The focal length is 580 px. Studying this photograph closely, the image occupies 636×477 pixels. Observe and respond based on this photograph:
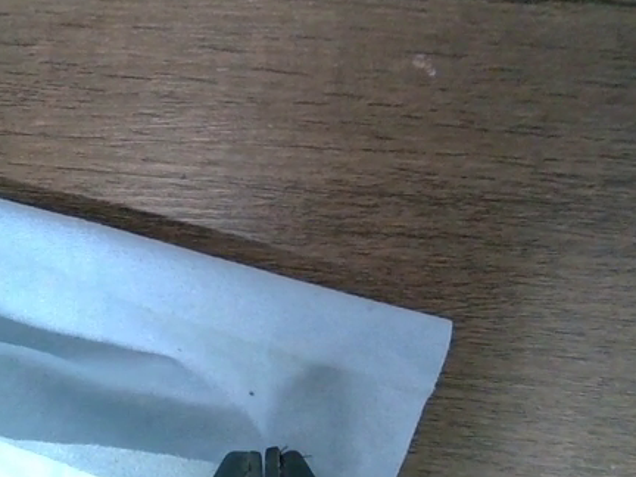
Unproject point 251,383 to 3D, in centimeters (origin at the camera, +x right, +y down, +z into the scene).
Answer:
(-1.2, 2.7, 10.4)

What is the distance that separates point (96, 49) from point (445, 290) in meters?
0.07

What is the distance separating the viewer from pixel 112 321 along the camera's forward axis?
0.344 ft

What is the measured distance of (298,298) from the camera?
10.2 centimetres

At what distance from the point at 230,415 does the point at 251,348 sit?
14mm

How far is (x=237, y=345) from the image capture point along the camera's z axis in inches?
4.07

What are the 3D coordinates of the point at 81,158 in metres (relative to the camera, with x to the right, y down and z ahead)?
(-0.044, -0.015, 0.103)

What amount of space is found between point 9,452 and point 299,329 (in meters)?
0.07

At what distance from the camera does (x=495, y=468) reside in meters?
0.11

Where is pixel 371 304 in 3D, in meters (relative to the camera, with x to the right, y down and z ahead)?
(0.009, 0.012, 0.102)

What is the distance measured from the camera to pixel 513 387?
0.340 feet

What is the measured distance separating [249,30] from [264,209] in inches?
1.18

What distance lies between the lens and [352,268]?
4.04 inches

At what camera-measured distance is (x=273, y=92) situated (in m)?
0.10

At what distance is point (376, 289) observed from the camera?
0.10m

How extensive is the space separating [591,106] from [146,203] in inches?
2.96

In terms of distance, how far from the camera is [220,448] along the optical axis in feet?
0.34

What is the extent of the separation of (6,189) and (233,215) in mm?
45
